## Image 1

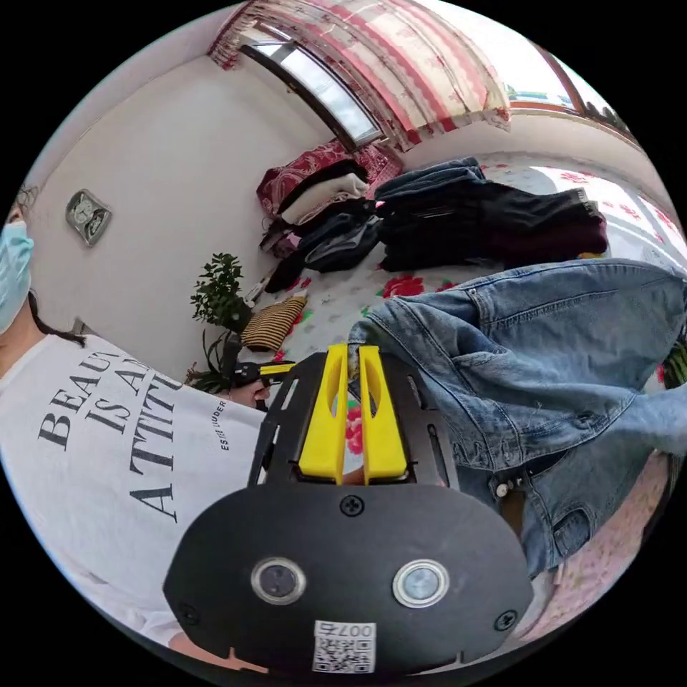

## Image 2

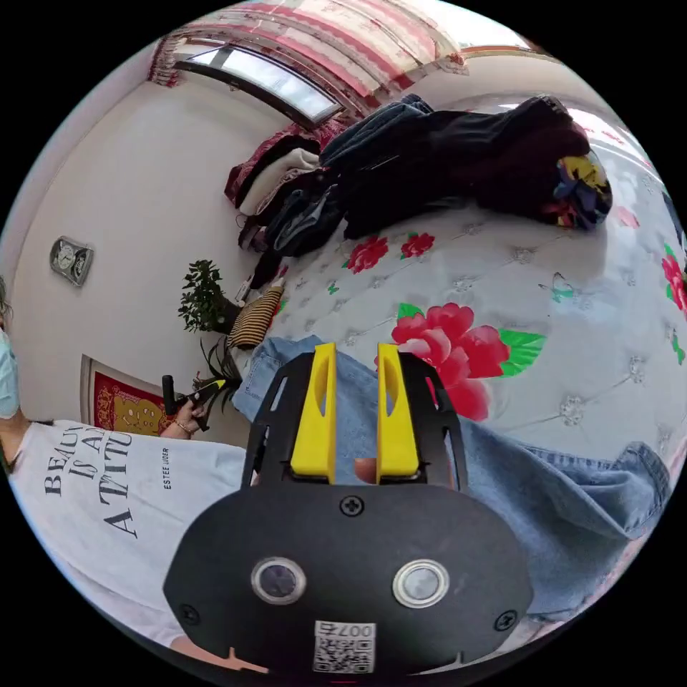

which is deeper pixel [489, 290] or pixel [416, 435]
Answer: pixel [489, 290]
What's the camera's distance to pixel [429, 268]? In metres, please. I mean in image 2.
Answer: 0.324 m
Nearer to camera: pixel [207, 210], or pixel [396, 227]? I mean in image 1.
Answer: pixel [396, 227]
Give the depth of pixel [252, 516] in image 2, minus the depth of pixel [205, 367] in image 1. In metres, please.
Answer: -1.215 m
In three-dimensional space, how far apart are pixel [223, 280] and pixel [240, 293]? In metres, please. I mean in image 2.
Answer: 0.154 m
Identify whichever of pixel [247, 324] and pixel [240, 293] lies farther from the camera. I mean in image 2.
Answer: pixel [240, 293]
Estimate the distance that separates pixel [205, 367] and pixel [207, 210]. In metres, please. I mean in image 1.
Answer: 1.089 m
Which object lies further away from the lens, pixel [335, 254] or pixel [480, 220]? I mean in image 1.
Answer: pixel [335, 254]
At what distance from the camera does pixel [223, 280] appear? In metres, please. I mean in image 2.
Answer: 1.227 m
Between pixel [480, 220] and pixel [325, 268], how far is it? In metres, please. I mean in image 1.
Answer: 0.668 m
